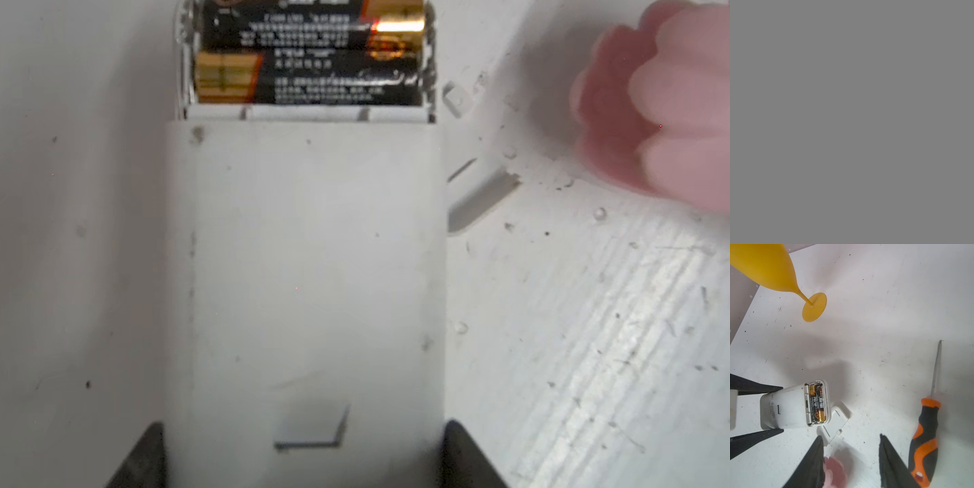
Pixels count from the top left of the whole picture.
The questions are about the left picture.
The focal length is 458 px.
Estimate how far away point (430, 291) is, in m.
0.084
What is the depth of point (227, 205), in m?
0.082
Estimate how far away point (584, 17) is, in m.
0.130
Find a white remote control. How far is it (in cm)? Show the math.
Pixel: (305, 277)
Edge pixels: (167, 285), (445, 288)
Apparent size = sqrt((445 - 167)^2 + (288 - 285)^2) = 278 px
Physical size ≈ 5.1 cm
Depth = focal length * physical size / apparent size = 458 * 5.1 / 278 = 8.4 cm
